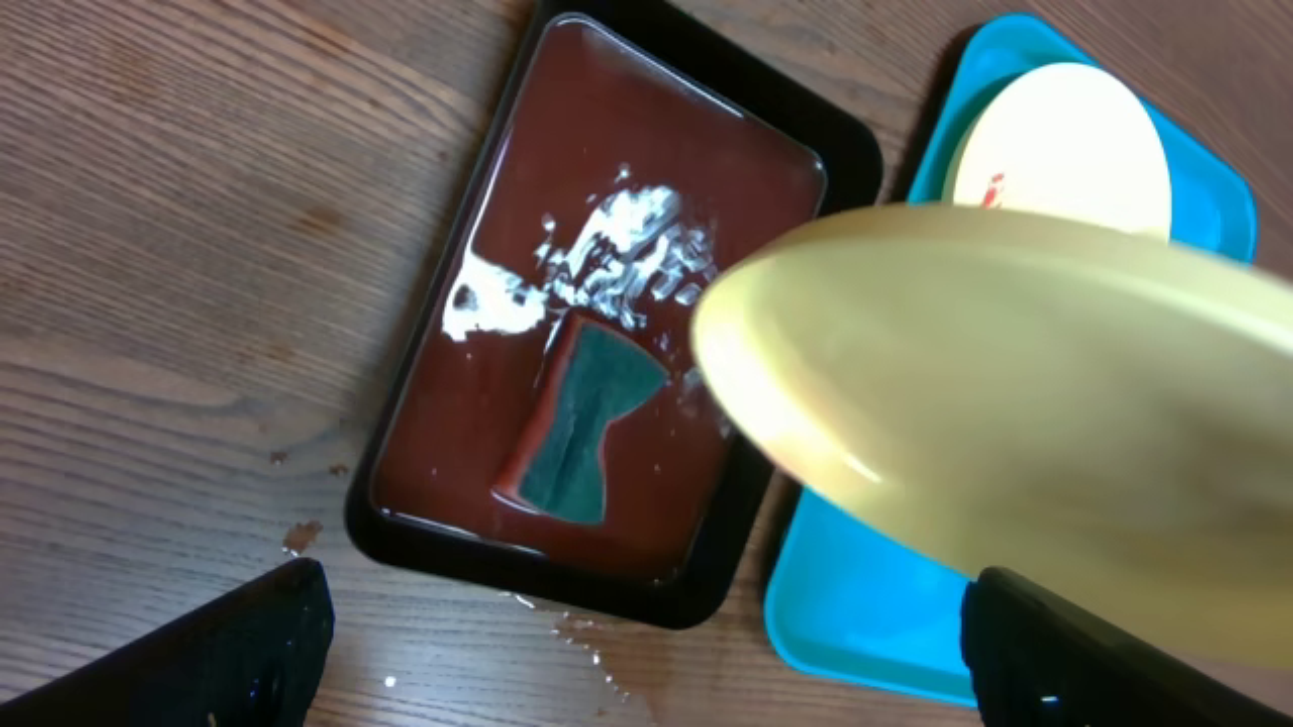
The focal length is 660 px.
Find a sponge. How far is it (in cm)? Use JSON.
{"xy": [603, 376], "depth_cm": 33.1}
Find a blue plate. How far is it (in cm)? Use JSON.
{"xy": [863, 598], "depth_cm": 41.2}
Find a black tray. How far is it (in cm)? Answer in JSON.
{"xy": [675, 604], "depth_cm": 34.8}
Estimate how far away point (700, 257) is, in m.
0.345
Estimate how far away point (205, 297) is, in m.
0.273
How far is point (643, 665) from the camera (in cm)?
36.5
